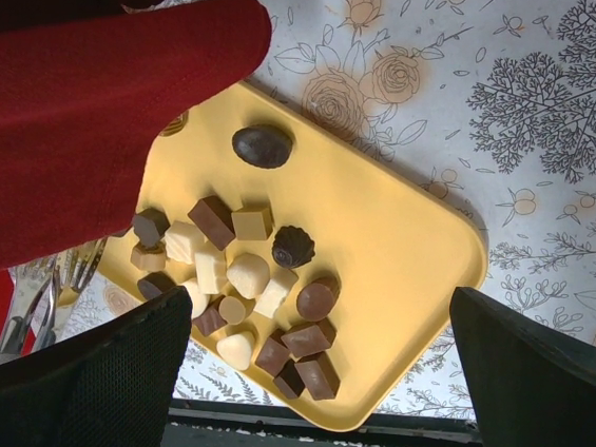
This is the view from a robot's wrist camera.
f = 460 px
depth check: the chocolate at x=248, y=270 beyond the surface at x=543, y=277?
yep
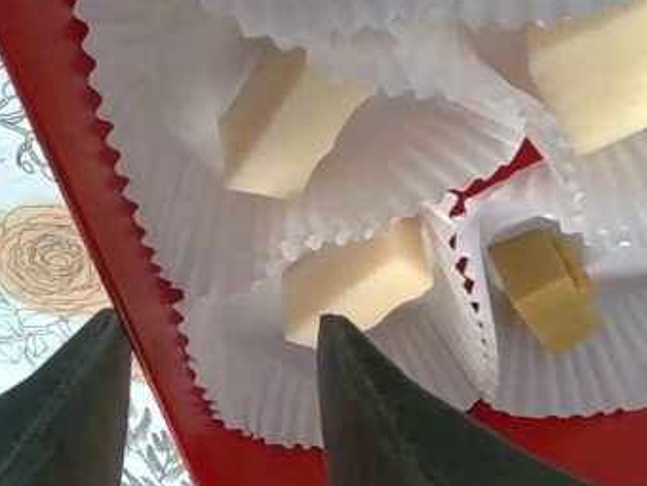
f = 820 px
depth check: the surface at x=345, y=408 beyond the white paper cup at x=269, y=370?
nope
